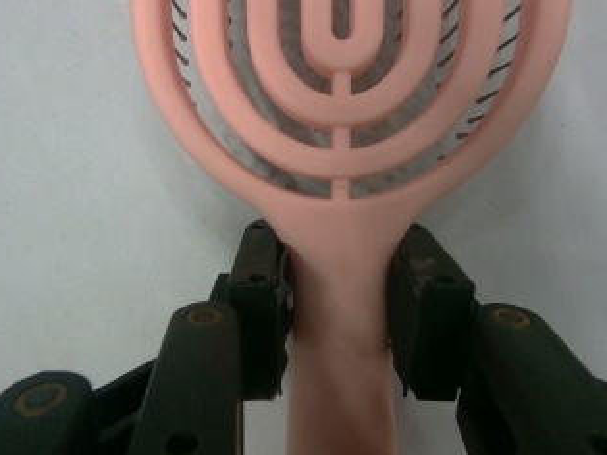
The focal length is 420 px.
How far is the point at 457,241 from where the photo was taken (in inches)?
4.28

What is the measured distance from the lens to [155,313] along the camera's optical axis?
108mm

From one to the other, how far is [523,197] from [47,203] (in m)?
0.121

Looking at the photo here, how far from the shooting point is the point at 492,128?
0.220ft

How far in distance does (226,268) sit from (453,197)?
0.061 m

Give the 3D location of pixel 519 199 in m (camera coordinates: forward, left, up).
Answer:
(0.108, -0.055, 0.007)

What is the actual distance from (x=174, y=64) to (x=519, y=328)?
0.220 ft

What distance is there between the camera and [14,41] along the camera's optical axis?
10.0 cm

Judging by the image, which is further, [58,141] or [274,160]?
[58,141]

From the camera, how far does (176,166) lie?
0.104 meters

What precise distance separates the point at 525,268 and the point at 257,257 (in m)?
0.075

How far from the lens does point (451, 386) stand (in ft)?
0.238

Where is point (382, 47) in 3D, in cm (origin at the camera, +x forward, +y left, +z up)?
(7.4, -1.4, 3.1)

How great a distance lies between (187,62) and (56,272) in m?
0.064

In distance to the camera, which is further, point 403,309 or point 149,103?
point 149,103

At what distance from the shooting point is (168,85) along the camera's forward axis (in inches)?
2.54

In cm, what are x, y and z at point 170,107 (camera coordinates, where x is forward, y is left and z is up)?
(6.5, 2.1, 1.9)

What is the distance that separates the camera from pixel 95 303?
0.352 feet

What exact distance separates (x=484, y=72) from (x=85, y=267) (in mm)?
100

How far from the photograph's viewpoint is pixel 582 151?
108 millimetres

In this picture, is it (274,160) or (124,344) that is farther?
(124,344)
